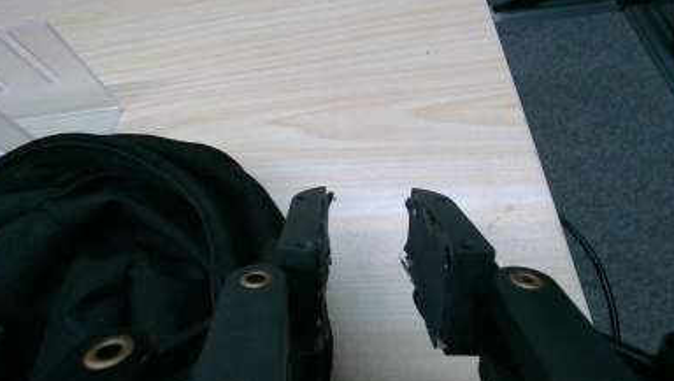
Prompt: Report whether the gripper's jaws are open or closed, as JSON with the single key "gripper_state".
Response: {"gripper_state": "open"}

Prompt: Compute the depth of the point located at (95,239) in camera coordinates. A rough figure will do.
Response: approximately 0.17 m

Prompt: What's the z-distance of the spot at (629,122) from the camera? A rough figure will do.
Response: approximately 0.92 m

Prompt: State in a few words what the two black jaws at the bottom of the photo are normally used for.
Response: Gripping and holding objects

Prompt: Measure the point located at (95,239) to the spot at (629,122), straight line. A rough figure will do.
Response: approximately 1.12 m

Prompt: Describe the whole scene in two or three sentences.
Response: A black two-fingered gripper reaches over a pale wood-grain tabletop, with a dark fabric item on the left and a clear plastic piece with slots behind it. To the right, beyond the table's edge, there is a grey carpeted floor with a black cable.

